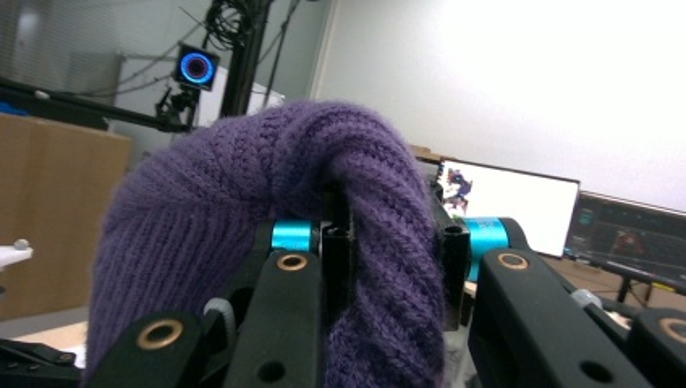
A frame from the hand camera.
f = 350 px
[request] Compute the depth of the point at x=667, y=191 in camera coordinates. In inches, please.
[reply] Around 95.5 in.
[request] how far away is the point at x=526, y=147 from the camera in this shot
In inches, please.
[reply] 113.1 in or so.
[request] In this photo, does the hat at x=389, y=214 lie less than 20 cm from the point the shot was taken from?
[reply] yes
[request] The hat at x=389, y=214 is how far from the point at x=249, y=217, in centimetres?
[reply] Looks like 3.8 cm.
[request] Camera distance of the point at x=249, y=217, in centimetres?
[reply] 9.4 cm, roughly.
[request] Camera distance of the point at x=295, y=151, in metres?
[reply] 0.091 m from the camera.
